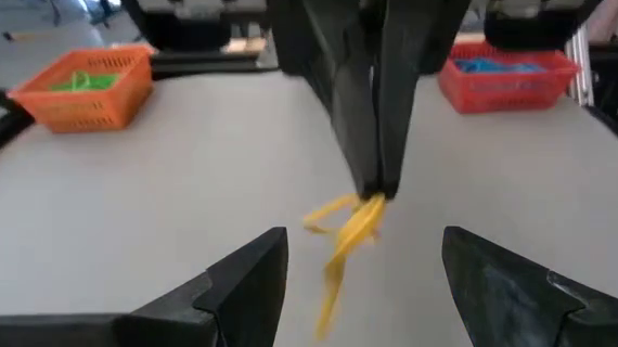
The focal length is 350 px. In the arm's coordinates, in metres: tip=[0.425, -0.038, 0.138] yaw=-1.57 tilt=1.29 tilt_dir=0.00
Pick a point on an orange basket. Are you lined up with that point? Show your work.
Orange basket: pixel (75, 111)
Where the gripper would land if lowered straight down: (365, 245)
Gap right in the image ≈ -0.312 m
Gap up in the image ≈ 0.301 m
Image right, in the arm's axes = (cos(yaw), sin(yaw)) = (cos(-1.57), sin(-1.57)) = (0.001, -1.000)
Image up, in the arm's axes = (-sin(yaw), cos(yaw)) = (1.000, 0.001)
Move = gap right · image right + gap up · image up = -0.312 · (0.001, -1.000) + 0.301 · (1.000, 0.001) = (0.301, 0.312) m
Goal = tip + move = (0.425, -0.038) + (0.301, 0.312) = (0.726, 0.274) m
Length of the move = √(0.301² + 0.312²) = 0.434 m
Lined up (within 0.02 m)? 0.434 ≥ 0.02, so no
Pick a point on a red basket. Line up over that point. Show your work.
Red basket: pixel (479, 92)
Where the gripper would land if lowered straight down: (365, 245)
Gap right in the image ≈ 0.165 m
Gap up in the image ≈ 0.325 m
Image right, in the arm's axes = (cos(yaw), sin(yaw)) = (cos(-1.57), sin(-1.57)) = (0.001, -1.000)
Image up, in the arm's axes = (-sin(yaw), cos(yaw)) = (1.000, 0.001)
Move = gap right · image right + gap up · image up = 0.165 · (0.001, -1.000) + 0.325 · (1.000, 0.001) = (0.325, -0.165) m
Goal = tip + move = (0.425, -0.038) + (0.325, -0.165) = (0.750, -0.203) m
Length of the move = √(0.325² + (-0.165)²) = 0.364 m
Lined up before moving (within 0.02 m)? 0.364 ≥ 0.02, so no
